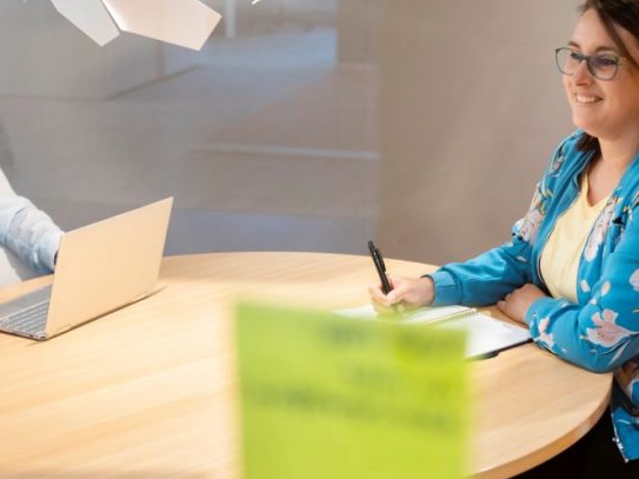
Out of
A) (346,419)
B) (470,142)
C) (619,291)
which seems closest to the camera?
(346,419)

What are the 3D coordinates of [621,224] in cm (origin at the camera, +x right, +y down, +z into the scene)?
(40, -2, 159)

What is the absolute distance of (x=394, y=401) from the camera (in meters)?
1.16

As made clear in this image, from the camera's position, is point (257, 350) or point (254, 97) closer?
point (257, 350)

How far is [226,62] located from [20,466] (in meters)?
0.62

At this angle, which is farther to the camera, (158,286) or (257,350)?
(158,286)

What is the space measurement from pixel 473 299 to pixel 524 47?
39cm

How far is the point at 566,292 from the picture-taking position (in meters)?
1.75

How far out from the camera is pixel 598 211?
5.58ft

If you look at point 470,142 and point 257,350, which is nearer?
point 257,350

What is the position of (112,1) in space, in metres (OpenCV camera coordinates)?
(-0.24, -0.27, 1.38)

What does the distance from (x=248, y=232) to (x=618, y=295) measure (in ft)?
2.25

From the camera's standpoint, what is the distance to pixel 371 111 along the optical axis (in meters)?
1.79

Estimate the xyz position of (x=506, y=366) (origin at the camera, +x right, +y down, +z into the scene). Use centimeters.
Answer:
(25, 17, 161)

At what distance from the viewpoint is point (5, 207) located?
188cm

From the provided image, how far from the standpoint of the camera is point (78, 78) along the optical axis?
167 centimetres

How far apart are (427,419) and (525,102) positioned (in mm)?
791

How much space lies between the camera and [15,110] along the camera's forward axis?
1.75 meters

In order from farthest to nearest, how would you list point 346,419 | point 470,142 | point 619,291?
1. point 470,142
2. point 619,291
3. point 346,419

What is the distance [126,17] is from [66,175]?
469mm

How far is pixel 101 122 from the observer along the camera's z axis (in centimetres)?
171

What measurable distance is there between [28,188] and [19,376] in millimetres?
369

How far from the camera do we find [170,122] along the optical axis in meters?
1.71
